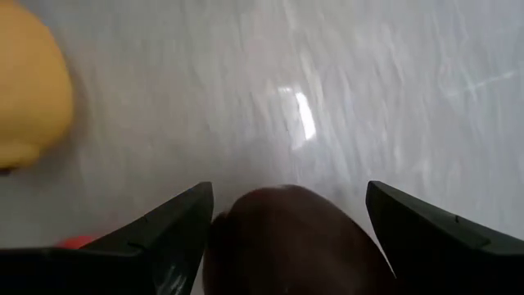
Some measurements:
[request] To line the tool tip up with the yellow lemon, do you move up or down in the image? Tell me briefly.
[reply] That's a move up.
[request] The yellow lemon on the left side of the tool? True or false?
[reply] true
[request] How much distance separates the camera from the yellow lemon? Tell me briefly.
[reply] I'd estimate 9.7 centimetres.
